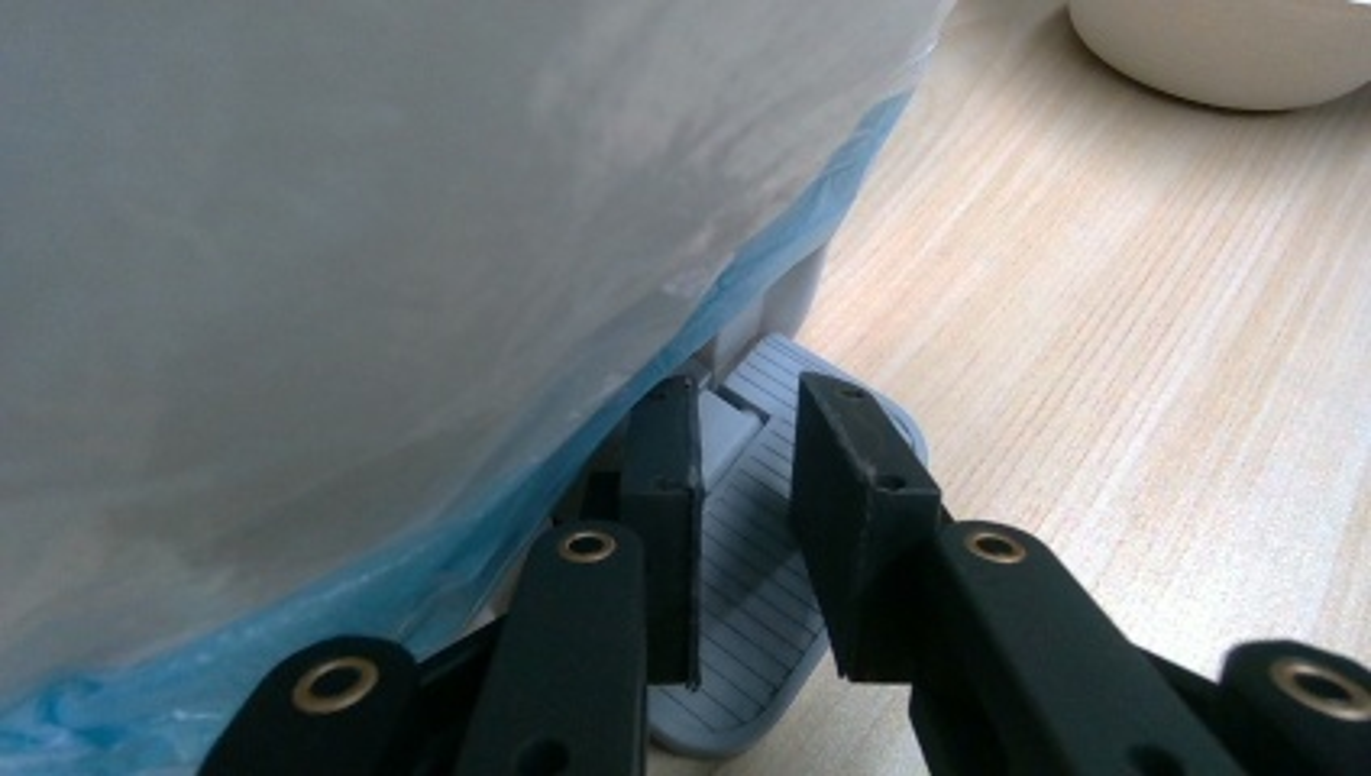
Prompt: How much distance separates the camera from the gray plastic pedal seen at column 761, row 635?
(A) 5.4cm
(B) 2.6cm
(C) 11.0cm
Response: C

